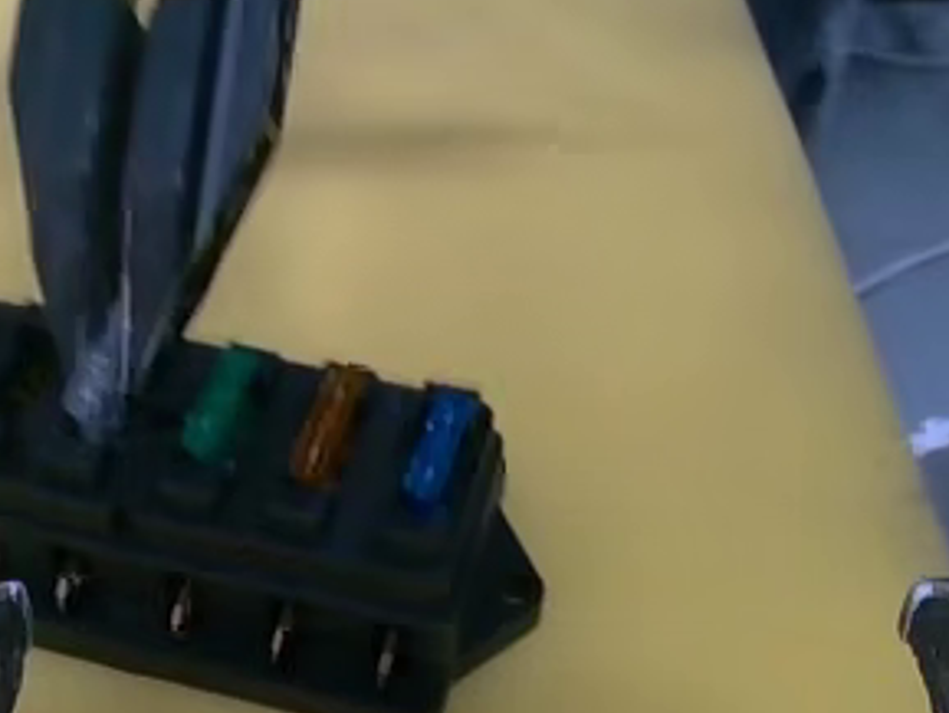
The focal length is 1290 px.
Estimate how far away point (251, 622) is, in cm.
17.7
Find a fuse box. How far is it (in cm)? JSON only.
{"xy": [287, 540], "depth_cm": 16.5}
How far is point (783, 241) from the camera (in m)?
0.252
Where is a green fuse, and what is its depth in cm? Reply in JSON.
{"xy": [221, 409], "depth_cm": 17.0}
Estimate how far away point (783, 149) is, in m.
0.271
